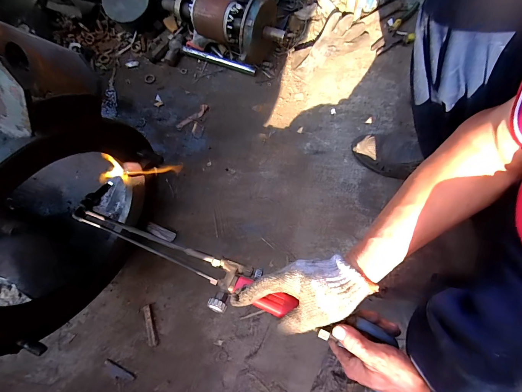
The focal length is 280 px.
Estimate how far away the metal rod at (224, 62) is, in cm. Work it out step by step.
Endpoints: (181, 49), (256, 72)
True size: about 21.6 cm
Size in the image = sqrt((256 - 181)^2 + (72 - 49)^2) = 78 px
Distance = focal length * true size / size in the image = 280 * 21.6 / 78 = 77.5 cm
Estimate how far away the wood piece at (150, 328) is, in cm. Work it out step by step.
Endpoints: (146, 304), (154, 347)
True size: about 9.4 cm
Size in the image = sqrt((154 - 146)^2 + (347 - 304)^2) = 44 px
Distance = focal length * true size / size in the image = 280 * 9.4 / 44 = 59.8 cm
